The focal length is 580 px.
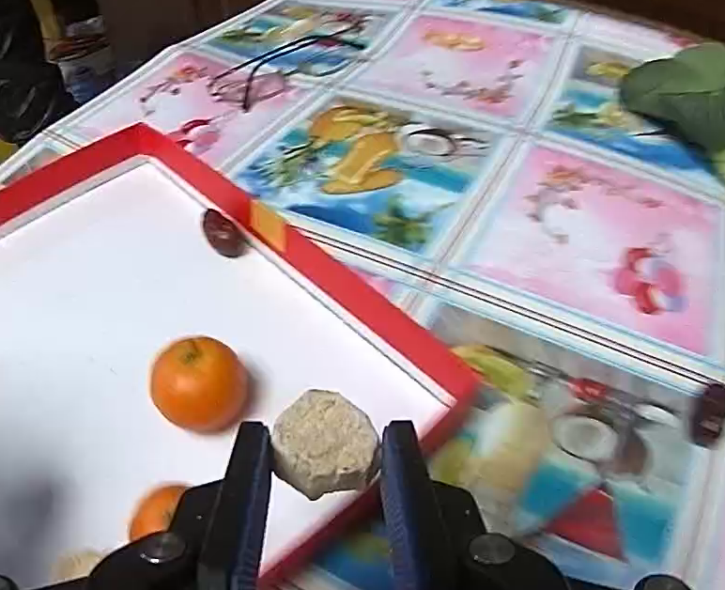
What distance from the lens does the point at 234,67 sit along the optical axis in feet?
1.377

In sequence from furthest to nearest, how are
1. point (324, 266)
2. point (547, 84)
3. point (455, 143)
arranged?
point (547, 84) > point (455, 143) > point (324, 266)

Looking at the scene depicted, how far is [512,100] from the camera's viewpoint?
0.380 meters

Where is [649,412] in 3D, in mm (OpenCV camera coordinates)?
(115, 47, 208)

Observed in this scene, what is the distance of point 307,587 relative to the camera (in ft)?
0.556

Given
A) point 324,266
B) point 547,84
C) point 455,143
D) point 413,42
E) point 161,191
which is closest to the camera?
point 324,266

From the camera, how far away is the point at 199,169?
0.289 m

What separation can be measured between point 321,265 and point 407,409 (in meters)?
0.070

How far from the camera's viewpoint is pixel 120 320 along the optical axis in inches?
9.60

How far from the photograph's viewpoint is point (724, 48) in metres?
0.312

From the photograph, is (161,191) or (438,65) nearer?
(161,191)

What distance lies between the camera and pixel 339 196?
307 mm

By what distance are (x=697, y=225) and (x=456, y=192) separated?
141mm

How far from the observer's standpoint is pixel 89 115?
37.2cm

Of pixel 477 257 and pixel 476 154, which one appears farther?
pixel 476 154

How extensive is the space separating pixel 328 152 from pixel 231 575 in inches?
11.59

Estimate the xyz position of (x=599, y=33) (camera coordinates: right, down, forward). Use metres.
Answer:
(0.202, -0.217, 0.421)

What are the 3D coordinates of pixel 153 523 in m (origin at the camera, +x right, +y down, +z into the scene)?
(-0.060, 0.066, 0.150)

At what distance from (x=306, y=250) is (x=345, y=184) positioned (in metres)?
0.084

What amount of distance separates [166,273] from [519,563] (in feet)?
0.748

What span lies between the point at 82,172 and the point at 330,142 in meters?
0.152

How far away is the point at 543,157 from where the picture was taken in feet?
1.084
